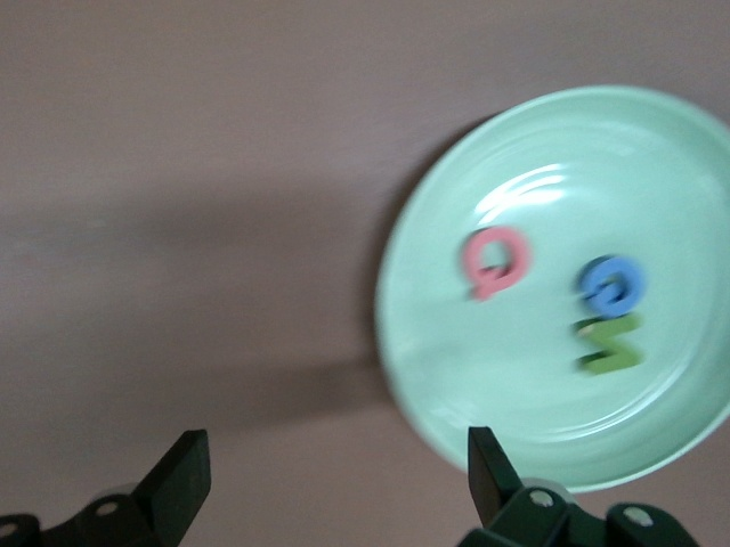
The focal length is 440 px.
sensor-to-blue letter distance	8.9 inches
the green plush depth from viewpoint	not in this picture
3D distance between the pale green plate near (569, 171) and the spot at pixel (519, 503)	6.4 inches
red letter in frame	yes
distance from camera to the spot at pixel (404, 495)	9.6 inches
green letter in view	yes
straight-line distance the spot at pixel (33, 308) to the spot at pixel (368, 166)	7.0 inches
